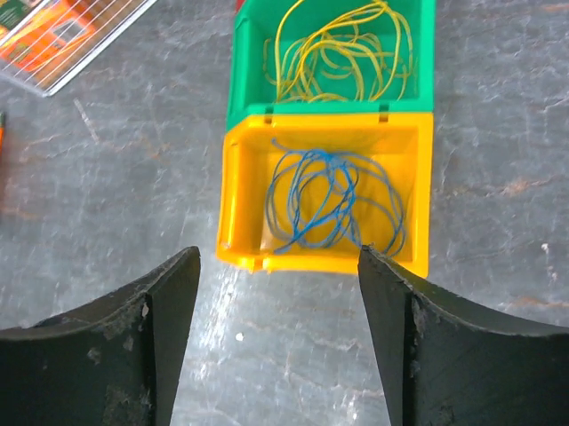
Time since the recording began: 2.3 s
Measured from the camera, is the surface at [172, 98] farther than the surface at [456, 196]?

yes

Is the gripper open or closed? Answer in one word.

Open

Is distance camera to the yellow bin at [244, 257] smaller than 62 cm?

yes

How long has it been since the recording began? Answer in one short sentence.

It has been 2.3 seconds since the recording began.

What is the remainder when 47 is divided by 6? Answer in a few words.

The remainder is 5.

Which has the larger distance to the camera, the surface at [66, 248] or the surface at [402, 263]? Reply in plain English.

Probably the surface at [66, 248].

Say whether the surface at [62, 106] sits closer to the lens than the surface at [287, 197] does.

no

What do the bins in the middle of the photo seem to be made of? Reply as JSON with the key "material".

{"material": "plastic"}

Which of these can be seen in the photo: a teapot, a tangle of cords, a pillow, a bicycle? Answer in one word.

Cords

